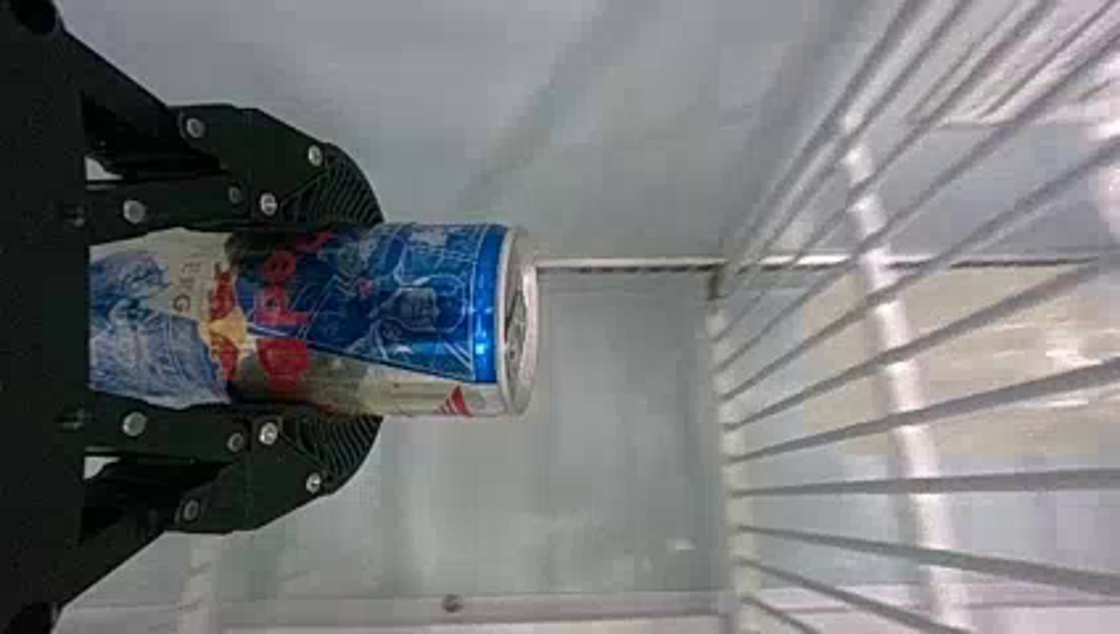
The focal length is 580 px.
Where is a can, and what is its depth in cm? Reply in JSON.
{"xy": [371, 320], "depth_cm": 14.1}
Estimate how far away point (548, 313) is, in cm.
35.4
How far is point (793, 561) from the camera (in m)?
0.33
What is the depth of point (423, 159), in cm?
22.9
